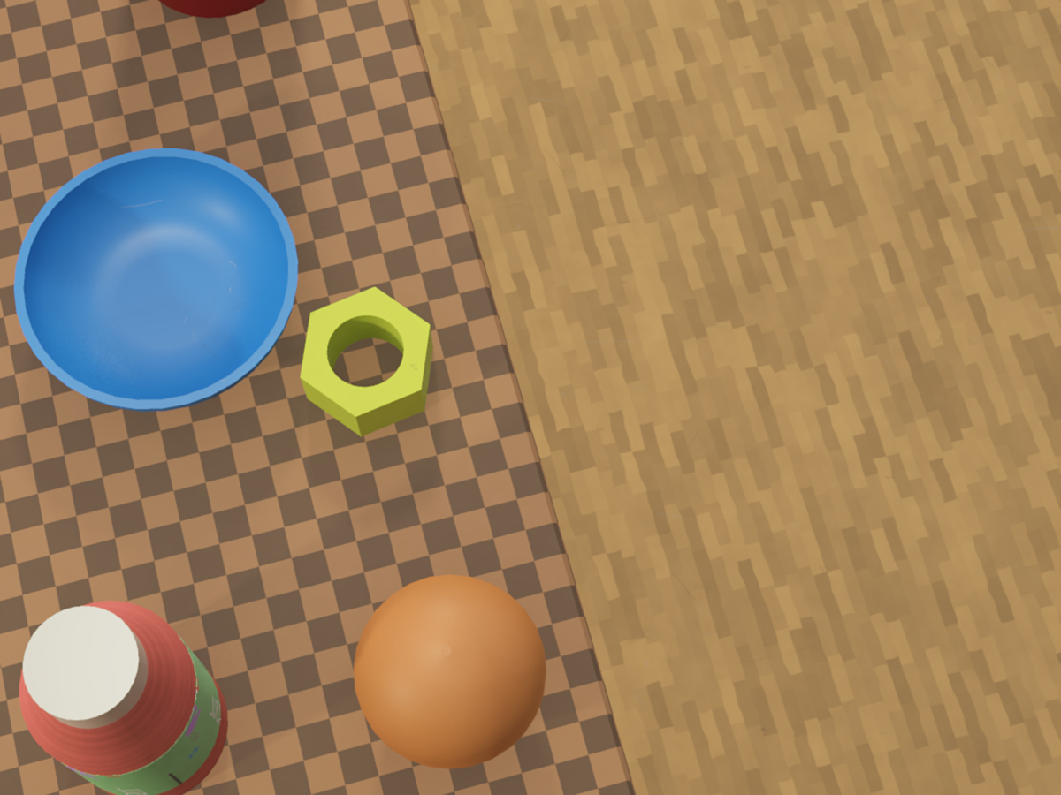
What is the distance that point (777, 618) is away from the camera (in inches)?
50.32

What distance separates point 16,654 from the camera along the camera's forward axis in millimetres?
597

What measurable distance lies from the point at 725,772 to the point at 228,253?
711mm

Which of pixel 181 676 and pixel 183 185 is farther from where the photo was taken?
pixel 183 185

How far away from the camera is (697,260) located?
1.366 meters

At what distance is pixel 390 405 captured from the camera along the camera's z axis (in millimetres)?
605

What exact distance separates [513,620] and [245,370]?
0.400 feet

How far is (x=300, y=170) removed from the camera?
0.653 m

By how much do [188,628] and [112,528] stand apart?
42 mm

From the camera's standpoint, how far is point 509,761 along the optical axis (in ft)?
1.919

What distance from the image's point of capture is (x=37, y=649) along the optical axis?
19.69 inches

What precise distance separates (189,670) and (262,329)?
0.136 metres

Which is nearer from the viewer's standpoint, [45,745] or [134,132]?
[45,745]

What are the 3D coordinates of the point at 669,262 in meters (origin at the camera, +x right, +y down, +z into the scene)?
(0.099, -0.096, 1.365)

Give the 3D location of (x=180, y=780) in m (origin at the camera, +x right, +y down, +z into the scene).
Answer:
(-0.103, 0.113, 0.565)

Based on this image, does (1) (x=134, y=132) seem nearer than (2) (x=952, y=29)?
Yes

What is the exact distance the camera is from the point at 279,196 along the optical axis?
64.9 cm
